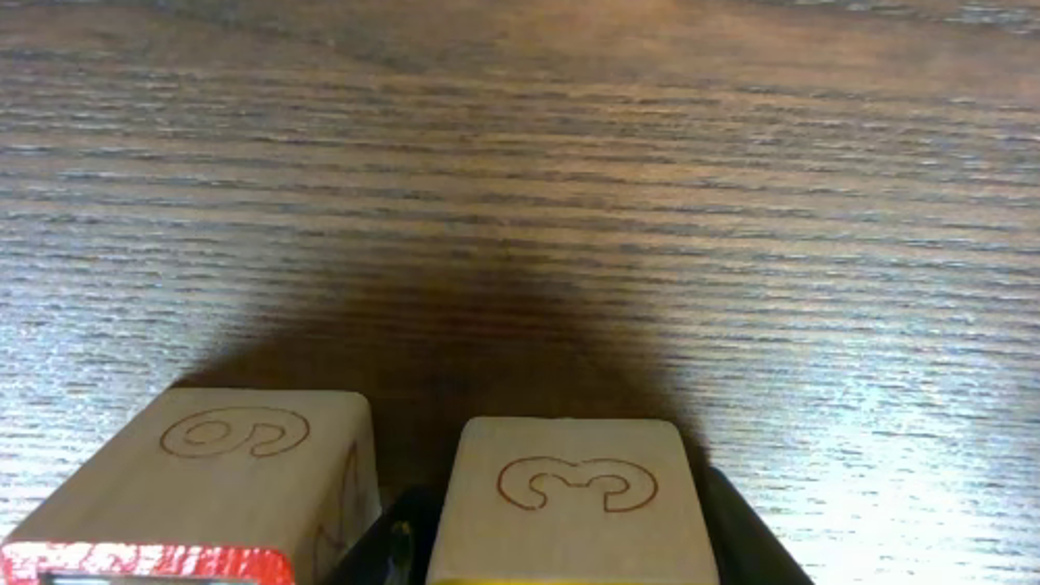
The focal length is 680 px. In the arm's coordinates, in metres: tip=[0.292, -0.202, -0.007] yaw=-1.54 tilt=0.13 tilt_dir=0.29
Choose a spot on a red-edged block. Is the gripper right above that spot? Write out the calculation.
Red-edged block: pixel (223, 465)
Going straight down, the gripper lands at: (538, 500)
Offset right in the image ≈ -0.036 m
Offset up in the image ≈ 0.017 m
Image right, in the arm's axes = (cos(yaw), sin(yaw)) = (cos(-1.54), sin(-1.54)) = (0.031, -1.000)
Image up, in the arm's axes = (-sin(yaw), cos(yaw)) = (1.000, 0.031)
Move = offset right · image right + offset up · image up = -0.036 · (0.031, -1.000) + 0.017 · (1.000, 0.031) = (0.016, 0.037) m
Goal = tip + move = (0.292, -0.202) + (0.016, 0.037) = (0.308, -0.165) m
Distance to move = √(0.016² + 0.037²) = 0.040 m
Lined up (within 0.02 m)? 0.040 ≥ 0.02, so no
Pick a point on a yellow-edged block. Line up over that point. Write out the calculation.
Yellow-edged block: pixel (555, 498)
Going straight down, the gripper lands at: (538, 500)
Offset right in the image ≈ 0.002 m
Offset up in the image ≈ 0.013 m
Image right, in the arm's axes = (cos(yaw), sin(yaw)) = (cos(-1.54), sin(-1.54)) = (0.031, -1.000)
Image up, in the arm's axes = (-sin(yaw), cos(yaw)) = (1.000, 0.031)
Move = offset right · image right + offset up · image up = 0.002 · (0.031, -1.000) + 0.013 · (1.000, 0.031) = (0.013, -0.002) m
Goal = tip + move = (0.292, -0.202) + (0.013, -0.002) = (0.305, -0.204) m
Distance to move = √(0.013² + (-0.002)²) = 0.013 m
Lined up before moving (within 0.02 m)? 0.013 < 0.02, so yes
